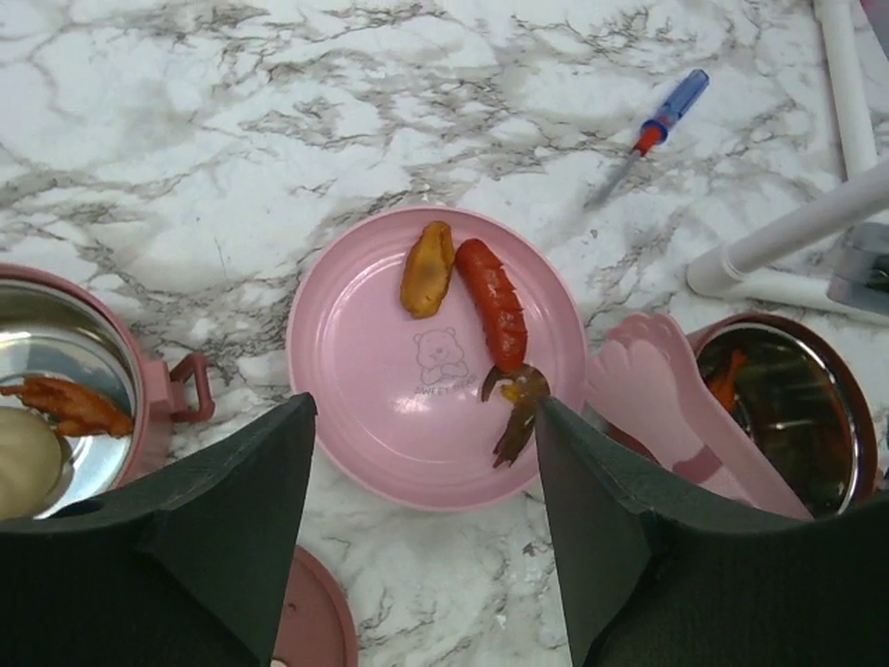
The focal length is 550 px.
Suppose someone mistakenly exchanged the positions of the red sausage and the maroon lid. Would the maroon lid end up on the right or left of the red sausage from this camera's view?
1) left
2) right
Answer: 2
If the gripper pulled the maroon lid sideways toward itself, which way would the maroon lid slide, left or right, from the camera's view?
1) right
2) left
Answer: 1
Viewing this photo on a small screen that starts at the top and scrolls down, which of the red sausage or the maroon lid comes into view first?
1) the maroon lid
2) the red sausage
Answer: 2
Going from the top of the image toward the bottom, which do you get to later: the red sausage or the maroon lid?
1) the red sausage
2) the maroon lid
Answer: 2
